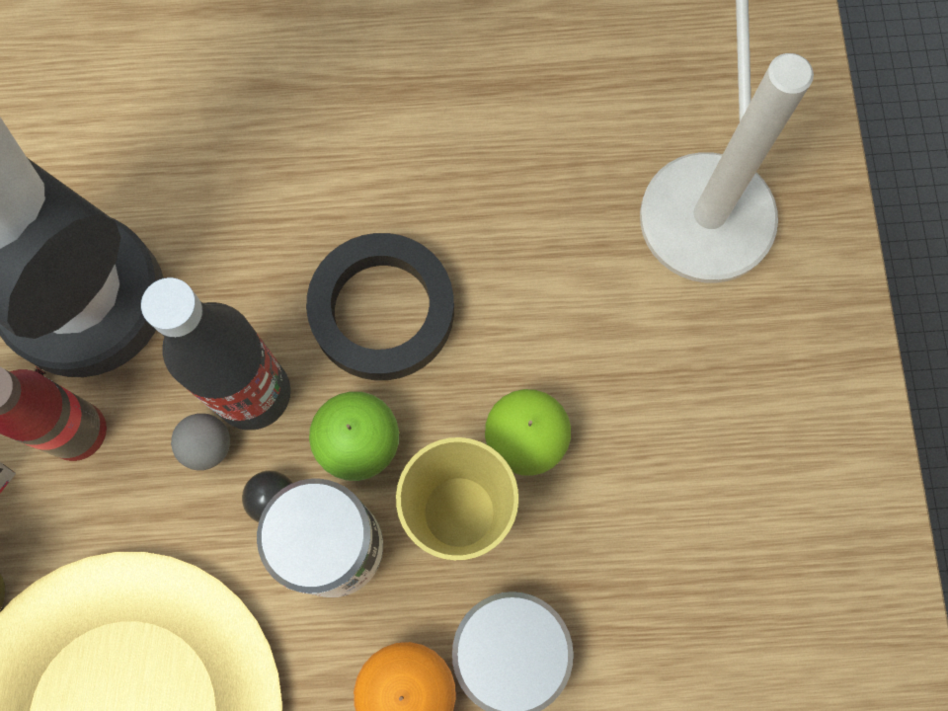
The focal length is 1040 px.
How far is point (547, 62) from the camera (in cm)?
88.3
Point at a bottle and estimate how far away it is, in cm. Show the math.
Location: (217, 355)
Endpoints: (184, 386), (244, 316)
Size in pixels = √((244 - 184)² + (386 - 316)²) = 92 px
Real size ≈ 5.8 cm
Depth = focal length × real size / size in pixels = 1040 × 5.8 / 92 = 65.6 cm
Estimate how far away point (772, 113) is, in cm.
64.4
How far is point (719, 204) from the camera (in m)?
0.78
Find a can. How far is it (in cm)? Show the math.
Location: (513, 653)
Endpoints: (452, 651), (572, 651)
Size in pixels = 572 - 452 = 120 px
Real size ≈ 8.3 cm
Depth = focal length × real size / size in pixels = 1040 × 8.3 / 120 = 71.9 cm
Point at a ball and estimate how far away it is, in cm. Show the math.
Location: (200, 441)
Endpoints: (179, 462), (221, 421)
Size in pixels = √((221 - 179)² + (462 - 421)²) = 59 px
Real size ≈ 4.2 cm
Depth = focal length × real size / size in pixels = 1040 × 4.2 / 59 = 74.0 cm
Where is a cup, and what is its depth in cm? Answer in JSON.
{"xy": [457, 499], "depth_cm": 78.6}
